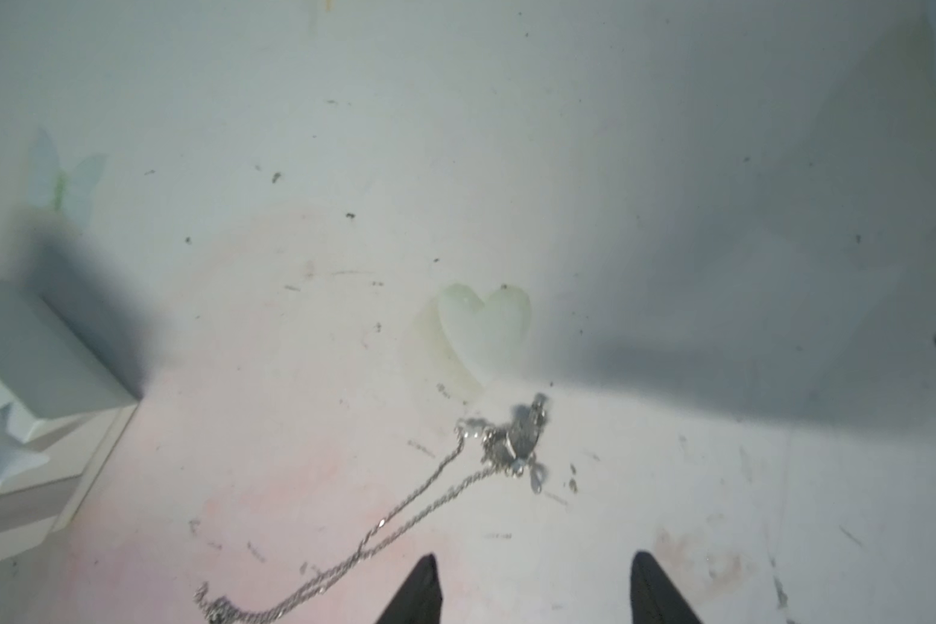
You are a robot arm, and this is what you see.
how far is the hand from the box near (68, 404) at the finger tips
(Unit: inches)
6.9 in

